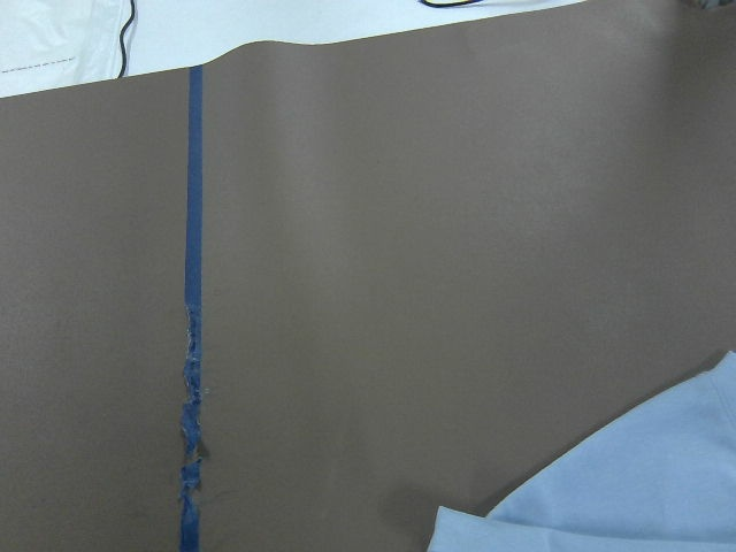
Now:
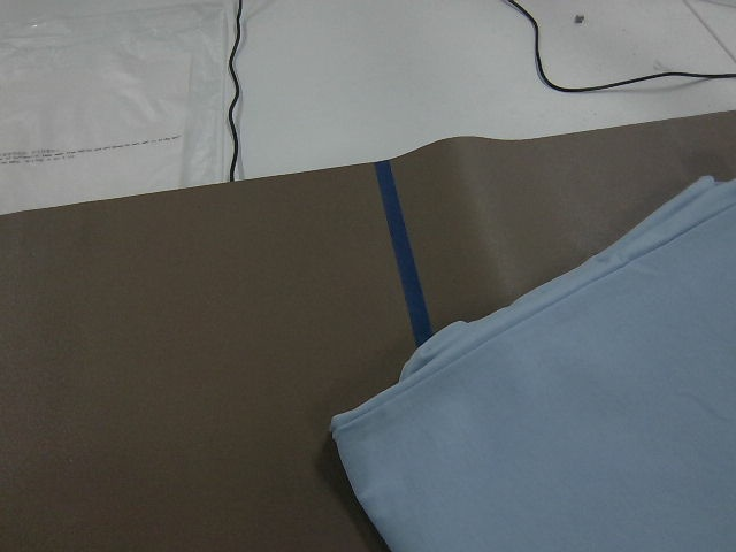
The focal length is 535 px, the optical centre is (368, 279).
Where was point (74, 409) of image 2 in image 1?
out of view
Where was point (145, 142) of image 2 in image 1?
[46, 63]
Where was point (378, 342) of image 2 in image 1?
[156, 212]
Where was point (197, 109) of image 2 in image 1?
[94, 33]
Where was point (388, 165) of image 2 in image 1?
[200, 68]
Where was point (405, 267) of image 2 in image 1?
[192, 153]
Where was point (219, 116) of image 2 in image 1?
[111, 38]
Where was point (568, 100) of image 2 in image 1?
[436, 15]
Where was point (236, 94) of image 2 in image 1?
[130, 17]
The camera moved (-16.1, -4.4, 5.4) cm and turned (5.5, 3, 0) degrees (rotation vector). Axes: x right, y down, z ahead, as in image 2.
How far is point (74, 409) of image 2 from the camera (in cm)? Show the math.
Same point in image 1: out of view, so can't triangulate
Depth by eye ≈ 27.2 cm
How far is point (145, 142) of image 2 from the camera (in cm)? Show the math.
Same point in image 1: (46, 63)
Lens distortion: small
Corrected for the turn = (46, 63) rotated by (-5.5, -3, 0) degrees = (18, 115)
Shift in x = 18 − 145 = -127 px
Pixels from centre = 18 − 368 = -350 px
Depth = (focal length × move right − pixels from centre × move ahead) / shift = (535 × (-16.1) − (-350) × 5.4) / (-127) = (-8613.5 − (-1890)) / (-127) = -6723.5 / (-127) = 52.9 cm
